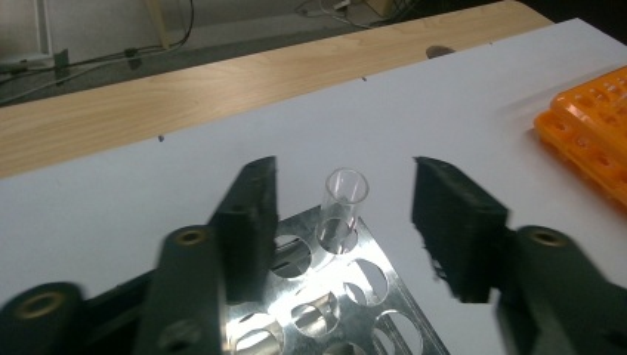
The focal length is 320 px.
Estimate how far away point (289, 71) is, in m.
0.347
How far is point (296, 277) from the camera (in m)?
0.127
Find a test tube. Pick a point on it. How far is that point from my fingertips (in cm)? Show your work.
Where the fingertips would meet: pixel (342, 195), depth ≈ 11.2 cm
Test tube: pixel (346, 188), depth ≈ 11.0 cm
Ahead = object depth - fingertip depth = 11.0 - 11.2 = -0.2 cm
Right of the fingertips ≈ 0.1 cm
Down from the fingertips ≈ -0.3 cm
Distance = sqrt(ahead^2 + right^2 + down^2) = sqrt((-0.2)^2 + 0.1^2 + (-0.3)^2) = 0.4 cm
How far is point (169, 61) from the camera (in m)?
1.307
